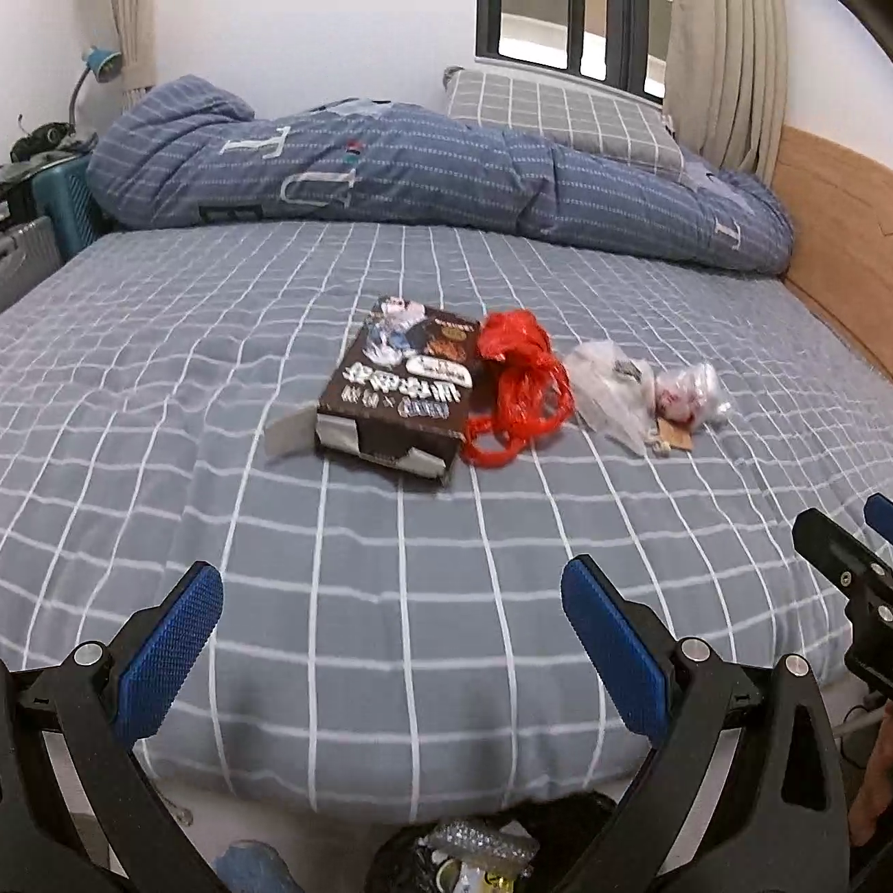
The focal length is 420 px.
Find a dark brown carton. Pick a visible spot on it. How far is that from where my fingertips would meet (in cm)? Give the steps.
Where the fingertips would meet: pixel (388, 561), depth ≈ 13.1 cm
Dark brown carton: pixel (404, 402), depth ≈ 25.5 cm
Forward = object depth - fingertip depth = 25.5 - 13.1 = 12.4 cm
Right of the fingertips ≈ 0.9 cm
Down from the fingertips ≈ -6.4 cm
Straight-line distance = √(forward² + right² + down²) = √(12.4² + 0.9² + (-6.4)²) = 14.0 cm
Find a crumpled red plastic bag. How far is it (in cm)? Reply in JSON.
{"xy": [514, 396], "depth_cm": 30.0}
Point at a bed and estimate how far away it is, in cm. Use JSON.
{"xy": [394, 639], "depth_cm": 19.0}
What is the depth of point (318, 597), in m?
0.20
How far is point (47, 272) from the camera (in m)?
0.66
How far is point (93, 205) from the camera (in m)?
0.73
